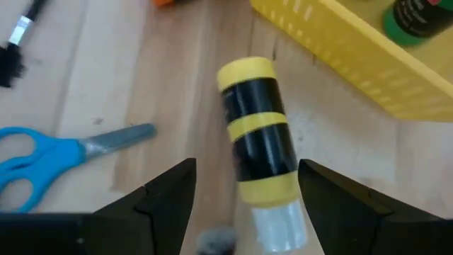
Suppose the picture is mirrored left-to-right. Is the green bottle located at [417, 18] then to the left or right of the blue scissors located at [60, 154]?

Left

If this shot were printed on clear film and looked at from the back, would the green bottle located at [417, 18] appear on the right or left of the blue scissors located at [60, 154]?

Left

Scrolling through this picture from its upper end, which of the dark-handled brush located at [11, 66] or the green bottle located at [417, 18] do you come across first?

The green bottle

